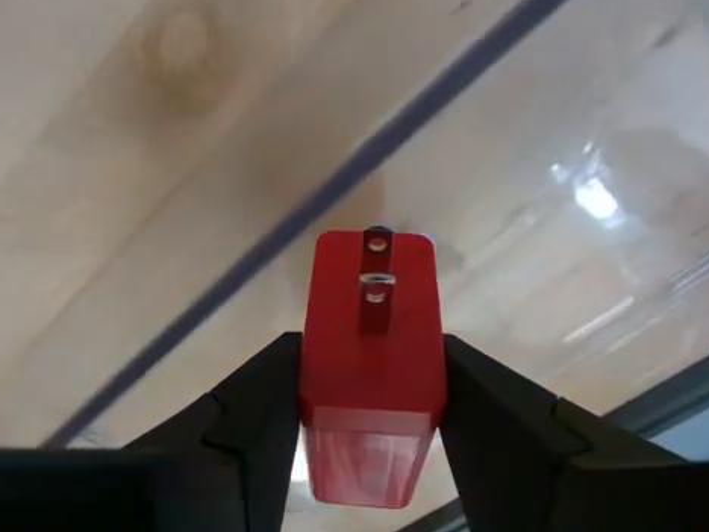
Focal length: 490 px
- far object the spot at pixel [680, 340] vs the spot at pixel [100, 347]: The spot at pixel [680, 340].
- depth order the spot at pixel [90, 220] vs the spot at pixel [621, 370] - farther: The spot at pixel [621, 370].
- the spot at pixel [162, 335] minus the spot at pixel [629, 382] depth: -61 mm.
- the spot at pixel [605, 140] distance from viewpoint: 145 mm.
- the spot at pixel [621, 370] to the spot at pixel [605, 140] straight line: 109 mm.
